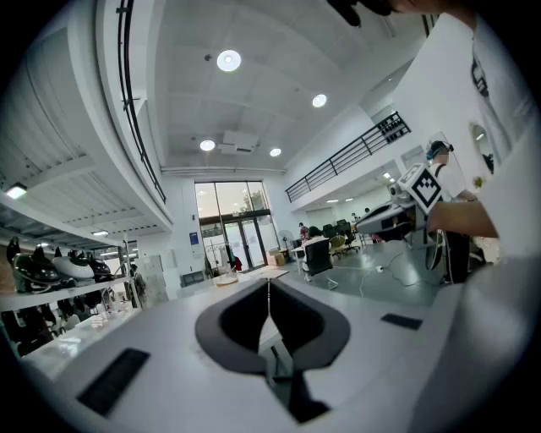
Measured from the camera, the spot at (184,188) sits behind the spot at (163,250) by 101 centimeters.
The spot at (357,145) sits 373 centimeters from the camera.
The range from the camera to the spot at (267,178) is 672 centimeters.
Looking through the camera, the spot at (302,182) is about 616 centimeters away.
